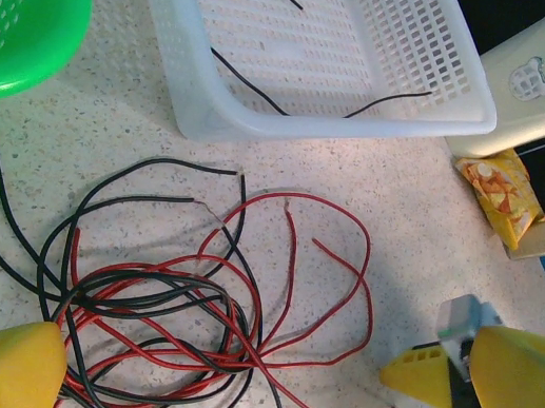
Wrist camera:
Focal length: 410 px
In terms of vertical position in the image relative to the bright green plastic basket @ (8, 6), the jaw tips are further down.
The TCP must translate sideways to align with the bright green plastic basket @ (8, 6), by 0.143 meters left.
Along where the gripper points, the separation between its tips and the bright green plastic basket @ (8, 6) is 0.176 meters.
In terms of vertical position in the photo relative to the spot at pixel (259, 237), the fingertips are further down.
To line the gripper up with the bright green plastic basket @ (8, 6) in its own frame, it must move 0.064 meters up.
